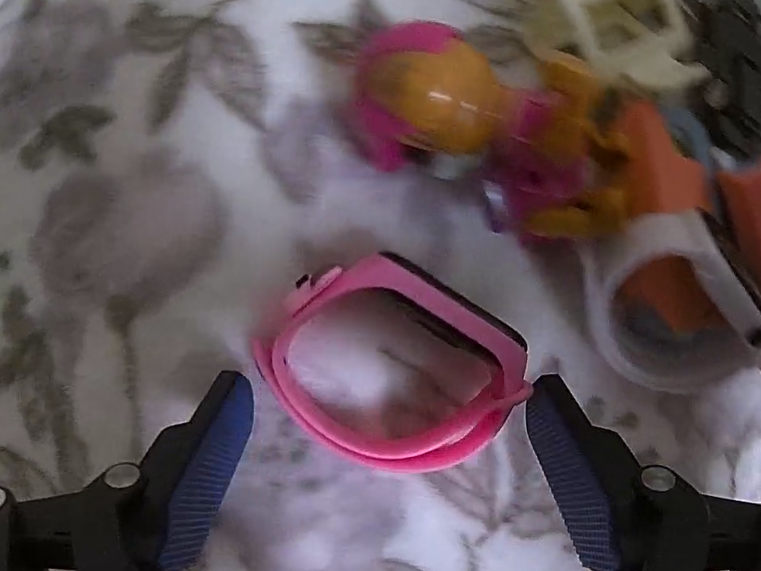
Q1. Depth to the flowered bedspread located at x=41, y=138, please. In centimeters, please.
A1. About 13.2 cm.

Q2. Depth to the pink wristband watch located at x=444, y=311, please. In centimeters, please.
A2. About 10.8 cm.

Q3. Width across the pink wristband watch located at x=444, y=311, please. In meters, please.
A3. It's about 0.062 m across.

